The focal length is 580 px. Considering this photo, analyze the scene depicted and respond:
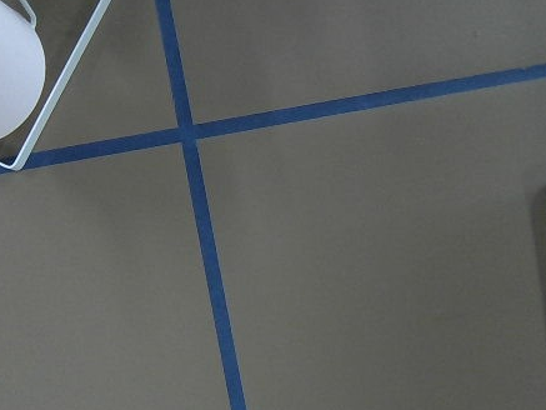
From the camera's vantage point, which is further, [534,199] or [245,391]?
[534,199]

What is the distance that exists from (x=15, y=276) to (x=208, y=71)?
0.600 feet

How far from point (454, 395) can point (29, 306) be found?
288mm

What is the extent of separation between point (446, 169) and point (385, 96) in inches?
2.53

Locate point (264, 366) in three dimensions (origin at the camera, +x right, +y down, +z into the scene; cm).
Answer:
(-0.6, 10.7, 38.1)

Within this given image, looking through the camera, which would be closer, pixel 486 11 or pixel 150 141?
pixel 150 141

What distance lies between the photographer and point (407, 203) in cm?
39.7

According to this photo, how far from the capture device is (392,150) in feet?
1.306

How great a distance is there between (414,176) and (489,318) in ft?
0.357

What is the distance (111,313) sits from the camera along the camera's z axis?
1.219ft

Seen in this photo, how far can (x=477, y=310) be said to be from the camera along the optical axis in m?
0.399

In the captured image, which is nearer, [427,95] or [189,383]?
[189,383]

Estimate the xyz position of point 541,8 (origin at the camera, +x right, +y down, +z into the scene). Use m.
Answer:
(0.185, -0.136, 0.415)

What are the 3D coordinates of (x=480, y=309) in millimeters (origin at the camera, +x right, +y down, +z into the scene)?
(141, 71, 399)

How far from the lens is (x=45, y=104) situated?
36.6 cm

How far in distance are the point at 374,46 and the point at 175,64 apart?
0.439 ft

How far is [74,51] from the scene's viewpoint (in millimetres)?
370

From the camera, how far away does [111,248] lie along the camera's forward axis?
1.227ft

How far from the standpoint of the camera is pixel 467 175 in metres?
0.403

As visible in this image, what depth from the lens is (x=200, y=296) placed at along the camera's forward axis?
0.379 meters

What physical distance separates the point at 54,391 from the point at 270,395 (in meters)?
0.140
